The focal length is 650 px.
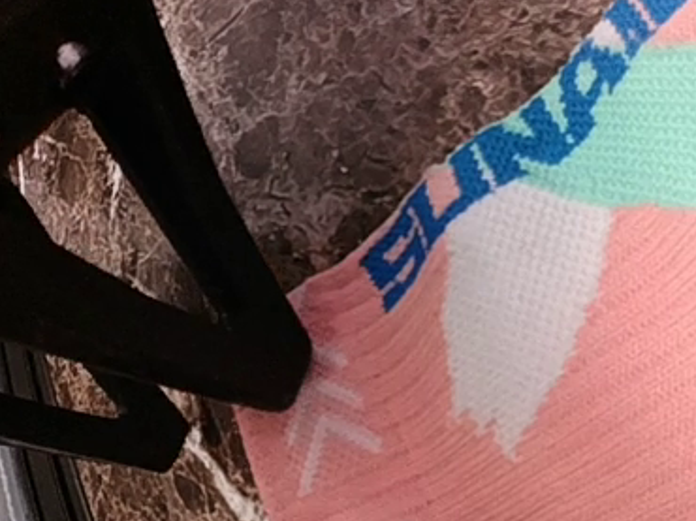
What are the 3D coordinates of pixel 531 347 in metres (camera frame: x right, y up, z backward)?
(0.027, -0.012, -0.090)

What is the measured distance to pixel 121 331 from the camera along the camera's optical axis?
0.083m

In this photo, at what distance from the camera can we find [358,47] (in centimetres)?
13.5

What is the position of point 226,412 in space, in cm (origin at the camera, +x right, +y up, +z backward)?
(-2.8, -3.5, -14.4)

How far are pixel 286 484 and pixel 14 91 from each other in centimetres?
8.1

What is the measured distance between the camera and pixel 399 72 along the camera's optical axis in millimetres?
125

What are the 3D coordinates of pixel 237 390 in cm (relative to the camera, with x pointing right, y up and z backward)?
(-1.7, -2.0, -9.9)

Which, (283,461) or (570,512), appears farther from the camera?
(283,461)

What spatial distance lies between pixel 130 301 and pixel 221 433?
6.8cm

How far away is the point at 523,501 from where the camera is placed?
0.087 metres

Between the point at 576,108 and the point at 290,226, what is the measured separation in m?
0.070

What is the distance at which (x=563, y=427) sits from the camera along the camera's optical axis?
0.278 feet

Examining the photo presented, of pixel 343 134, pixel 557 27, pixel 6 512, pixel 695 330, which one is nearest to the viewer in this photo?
pixel 695 330

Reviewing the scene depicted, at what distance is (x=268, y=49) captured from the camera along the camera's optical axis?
6.25 inches

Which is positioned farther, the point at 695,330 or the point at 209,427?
the point at 209,427

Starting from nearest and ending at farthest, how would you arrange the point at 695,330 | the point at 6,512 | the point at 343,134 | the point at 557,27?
the point at 695,330 < the point at 557,27 < the point at 343,134 < the point at 6,512

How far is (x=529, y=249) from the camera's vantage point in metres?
0.092

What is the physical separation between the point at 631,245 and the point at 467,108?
0.043m

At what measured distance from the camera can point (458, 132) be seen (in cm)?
11.2

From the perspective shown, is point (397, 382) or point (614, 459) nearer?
point (614, 459)

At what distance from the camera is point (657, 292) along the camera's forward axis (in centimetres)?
7.8

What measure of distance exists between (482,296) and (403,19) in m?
0.063
